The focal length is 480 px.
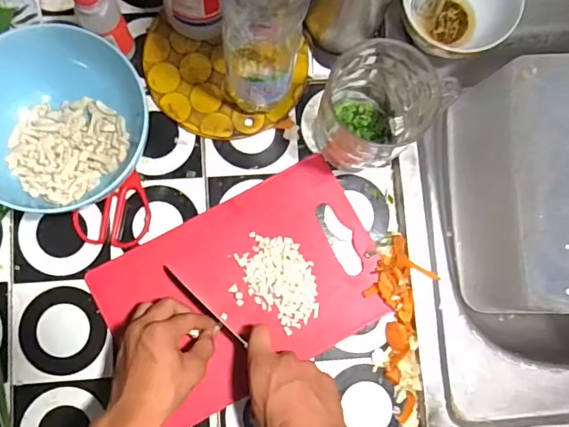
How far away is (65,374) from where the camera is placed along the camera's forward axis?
1.493 feet

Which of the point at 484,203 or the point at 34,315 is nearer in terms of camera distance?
the point at 34,315

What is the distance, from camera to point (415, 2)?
0.506 meters

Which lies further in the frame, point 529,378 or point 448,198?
point 448,198

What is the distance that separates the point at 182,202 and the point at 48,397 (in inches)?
9.11

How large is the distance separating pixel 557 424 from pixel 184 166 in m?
0.454

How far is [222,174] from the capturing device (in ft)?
1.637

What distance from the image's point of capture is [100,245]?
47.8cm

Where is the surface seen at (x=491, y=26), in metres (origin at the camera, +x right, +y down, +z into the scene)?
(0.207, -0.188, 0.496)

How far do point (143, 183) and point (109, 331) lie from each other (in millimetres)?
152

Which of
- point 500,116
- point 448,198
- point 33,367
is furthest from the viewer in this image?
point 448,198

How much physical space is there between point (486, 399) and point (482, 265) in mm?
143

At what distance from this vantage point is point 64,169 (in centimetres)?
45.3

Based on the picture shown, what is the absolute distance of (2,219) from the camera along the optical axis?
469 millimetres

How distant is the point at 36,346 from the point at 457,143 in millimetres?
514

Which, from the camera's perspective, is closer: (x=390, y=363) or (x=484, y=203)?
(x=390, y=363)

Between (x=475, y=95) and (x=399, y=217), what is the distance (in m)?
0.174

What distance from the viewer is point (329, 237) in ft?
1.618

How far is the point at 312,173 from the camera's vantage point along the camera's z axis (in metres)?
0.503

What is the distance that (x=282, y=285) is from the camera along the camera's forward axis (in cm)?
47.1

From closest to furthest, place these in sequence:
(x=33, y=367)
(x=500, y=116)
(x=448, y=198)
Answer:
(x=33, y=367), (x=500, y=116), (x=448, y=198)

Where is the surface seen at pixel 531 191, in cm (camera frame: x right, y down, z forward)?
(24.3, -2.1, 48.2)

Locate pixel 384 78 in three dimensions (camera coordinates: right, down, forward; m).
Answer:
(0.101, -0.136, 0.490)
